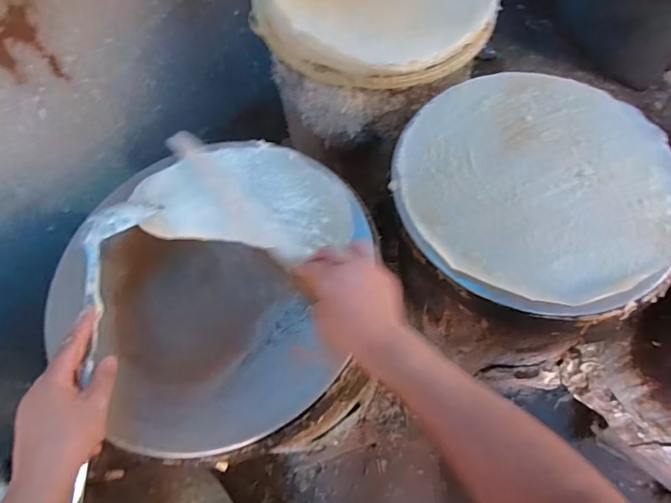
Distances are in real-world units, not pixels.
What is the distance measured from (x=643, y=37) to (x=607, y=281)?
161.7 centimetres

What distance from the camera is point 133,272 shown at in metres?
0.572

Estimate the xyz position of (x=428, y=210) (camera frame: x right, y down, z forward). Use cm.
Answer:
(11.8, -5.2, 57.8)

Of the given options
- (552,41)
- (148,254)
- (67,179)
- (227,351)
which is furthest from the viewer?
(552,41)

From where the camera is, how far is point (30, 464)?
1.300 ft

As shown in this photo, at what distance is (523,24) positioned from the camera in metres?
1.906

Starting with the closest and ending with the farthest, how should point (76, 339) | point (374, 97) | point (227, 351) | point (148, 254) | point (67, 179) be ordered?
point (76, 339)
point (227, 351)
point (148, 254)
point (374, 97)
point (67, 179)

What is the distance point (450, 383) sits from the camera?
370mm

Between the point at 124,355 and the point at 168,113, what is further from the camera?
the point at 168,113

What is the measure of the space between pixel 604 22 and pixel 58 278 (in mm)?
2019

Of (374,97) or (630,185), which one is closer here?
(630,185)

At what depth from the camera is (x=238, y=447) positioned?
1.628ft

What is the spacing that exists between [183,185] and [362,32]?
351 mm

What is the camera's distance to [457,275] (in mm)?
539

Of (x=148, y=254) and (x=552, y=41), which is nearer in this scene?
(x=148, y=254)

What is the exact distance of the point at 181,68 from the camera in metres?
0.962

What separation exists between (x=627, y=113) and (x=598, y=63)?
1475 mm

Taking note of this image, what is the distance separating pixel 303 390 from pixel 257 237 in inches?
7.28

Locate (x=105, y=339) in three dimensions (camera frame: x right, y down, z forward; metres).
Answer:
(-0.248, 0.094, 0.542)

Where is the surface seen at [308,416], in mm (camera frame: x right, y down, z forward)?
(-26, 169, 504)

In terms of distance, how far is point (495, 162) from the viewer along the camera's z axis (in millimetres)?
604

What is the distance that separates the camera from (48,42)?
745 millimetres

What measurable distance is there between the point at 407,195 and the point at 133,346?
0.360m
